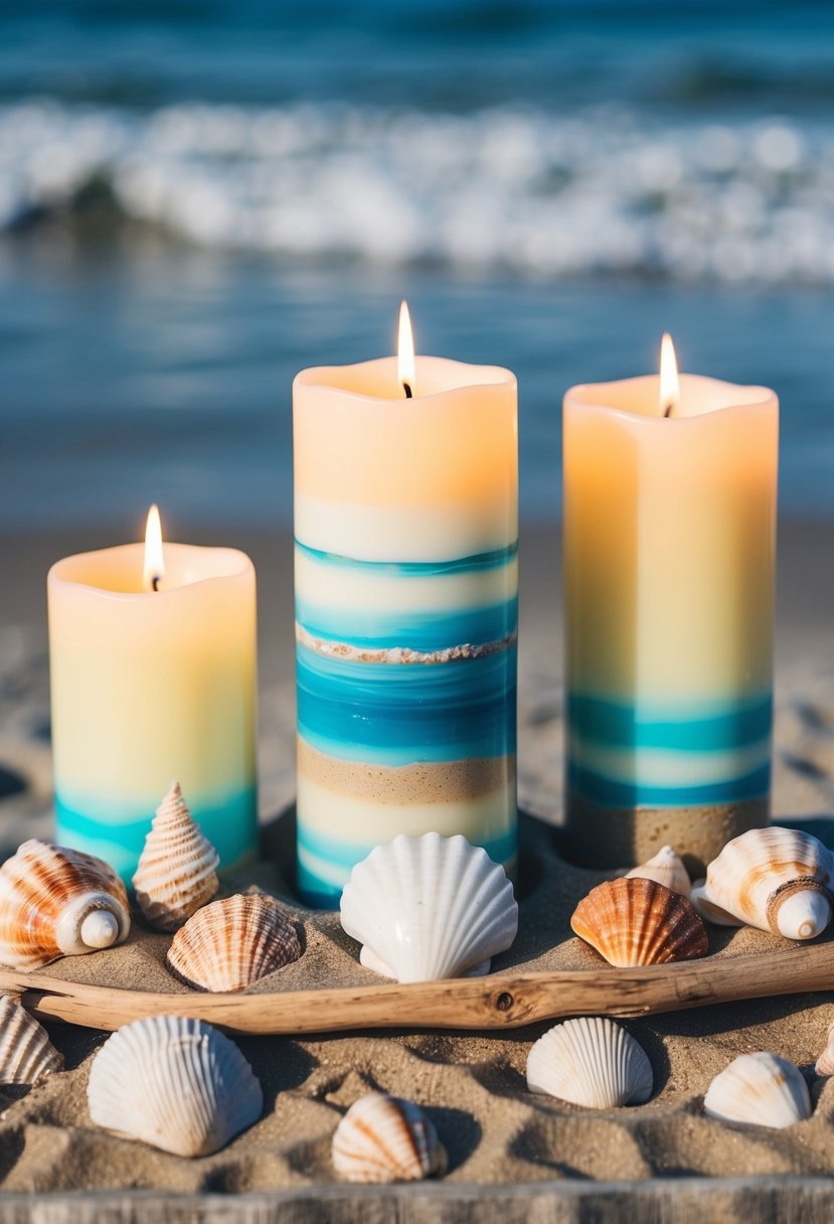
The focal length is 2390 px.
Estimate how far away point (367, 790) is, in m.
0.767
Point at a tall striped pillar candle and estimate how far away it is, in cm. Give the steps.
Location: (403, 611)
Endpoints: (330, 905), (419, 357)
Size in the image = √((419 - 330)² + (905 - 357)²) = 555 px
Actual size ≈ 17.6 cm
Distance = focal length × actual size / size in the image = 2390 × 17.6 / 555 = 75.8 cm
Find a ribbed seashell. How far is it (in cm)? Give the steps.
Location: (430, 908)
Endpoints: (341, 905), (517, 912)
Size in the image = √((517 - 341)² + (912 - 905)²) = 176 px
Actual size ≈ 5.3 cm
Distance = focal length × actual size / size in the image = 2390 × 5.3 / 176 = 72.0 cm
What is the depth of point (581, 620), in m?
0.800
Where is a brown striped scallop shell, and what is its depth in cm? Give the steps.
Location: (640, 923)
Endpoints: (573, 911), (705, 936)
Size in the image = √((705 - 573)² + (936 - 911)²) = 134 px
Actual size ≈ 4.1 cm
Distance = focal length × actual size / size in the image = 2390 × 4.1 / 134 = 73.1 cm
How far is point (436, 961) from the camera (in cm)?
71.5
